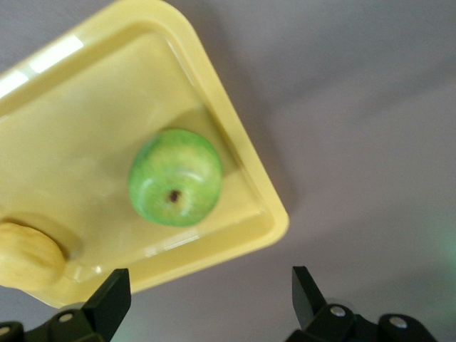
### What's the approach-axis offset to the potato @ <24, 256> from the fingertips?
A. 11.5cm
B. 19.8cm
A. 11.5cm

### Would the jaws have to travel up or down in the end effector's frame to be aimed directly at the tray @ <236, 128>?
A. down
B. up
B. up

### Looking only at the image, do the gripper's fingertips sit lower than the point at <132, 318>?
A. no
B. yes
A. no

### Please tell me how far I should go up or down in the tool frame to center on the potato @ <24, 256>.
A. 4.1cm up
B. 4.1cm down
B. 4.1cm down

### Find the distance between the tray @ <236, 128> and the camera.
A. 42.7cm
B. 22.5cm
B. 22.5cm

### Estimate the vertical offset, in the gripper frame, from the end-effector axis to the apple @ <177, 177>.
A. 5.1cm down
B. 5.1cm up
B. 5.1cm up

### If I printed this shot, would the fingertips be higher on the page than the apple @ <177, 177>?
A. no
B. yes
A. no

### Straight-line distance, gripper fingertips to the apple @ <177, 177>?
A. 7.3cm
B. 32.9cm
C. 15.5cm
A. 7.3cm

